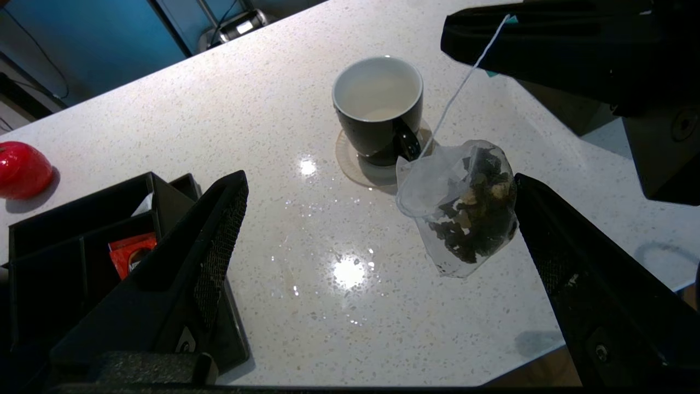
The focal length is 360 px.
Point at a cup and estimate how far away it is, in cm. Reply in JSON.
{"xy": [378, 86], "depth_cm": 36.9}
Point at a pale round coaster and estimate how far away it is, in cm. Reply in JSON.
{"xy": [373, 175], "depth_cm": 41.5}
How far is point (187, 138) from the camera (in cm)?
49.5
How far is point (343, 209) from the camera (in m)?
0.402
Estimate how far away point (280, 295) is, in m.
0.367
